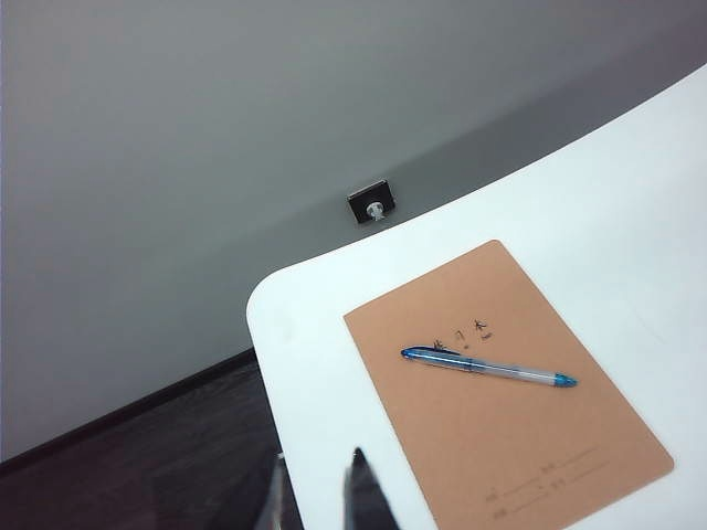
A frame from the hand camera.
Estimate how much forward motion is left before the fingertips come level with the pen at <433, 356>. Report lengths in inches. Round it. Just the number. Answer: 12
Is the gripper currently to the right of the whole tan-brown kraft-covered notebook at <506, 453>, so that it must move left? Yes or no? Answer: No
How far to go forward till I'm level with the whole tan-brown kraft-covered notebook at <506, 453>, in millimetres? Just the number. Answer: 219
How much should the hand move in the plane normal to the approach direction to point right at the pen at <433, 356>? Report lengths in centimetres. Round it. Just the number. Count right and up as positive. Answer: [7, -22]
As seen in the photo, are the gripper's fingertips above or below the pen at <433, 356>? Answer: Below
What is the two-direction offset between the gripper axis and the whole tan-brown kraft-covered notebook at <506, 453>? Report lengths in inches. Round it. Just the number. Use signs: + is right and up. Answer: [5, -10]
